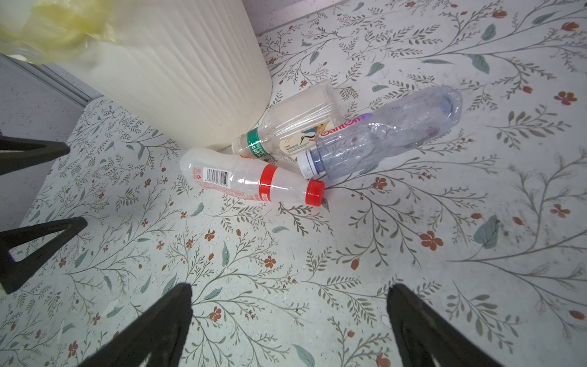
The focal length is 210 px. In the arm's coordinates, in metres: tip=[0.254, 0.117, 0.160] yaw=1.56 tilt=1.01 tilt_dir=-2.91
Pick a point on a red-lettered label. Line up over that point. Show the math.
Red-lettered label: at (270, 170)
Going straight down, the gripper lands at: (341, 295)
Gap right in the picture ~ -0.064 m
Gap up in the picture ~ 0.131 m
Picture right, in the arm's axes = (cos(yaw), sin(yaw)) = (cos(1.56), sin(1.56)) = (0.011, 1.000)
Picture up, in the arm's axes = (-sin(yaw), cos(yaw)) = (-1.000, 0.011)
Move = gap right * picture right + gap up * picture up = -0.064 * (0.011, 1.000) + 0.131 * (-1.000, 0.011) = (-0.132, -0.063) m
Target = tip + move = (0.254, 0.117) + (-0.132, -0.063) = (0.122, 0.054) m
Distance to move = sqrt((-0.132)**2 + (-0.063)**2) = 0.146 m
Lined up to begin with (within 0.02 m)? 0.146 >= 0.02, so no
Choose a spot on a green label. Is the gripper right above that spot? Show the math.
Green label: at (255, 147)
Going straight down, the gripper lands at: (341, 295)
Gap right in the picture ~ -0.093 m
Gap up in the picture ~ 0.176 m
Picture right, in the arm's axes = (cos(yaw), sin(yaw)) = (cos(1.56), sin(1.56)) = (0.011, 1.000)
Picture up, in the arm's axes = (-sin(yaw), cos(yaw)) = (-1.000, 0.011)
Move = gap right * picture right + gap up * picture up = -0.093 * (0.011, 1.000) + 0.176 * (-1.000, 0.011) = (-0.177, -0.091) m
Target = tip + move = (0.254, 0.117) + (-0.177, -0.091) = (0.077, 0.026) m
Distance to move = sqrt((-0.177)**2 + (-0.091)**2) = 0.199 m
Lined up (within 0.02 m)? 0.199 >= 0.02, so no
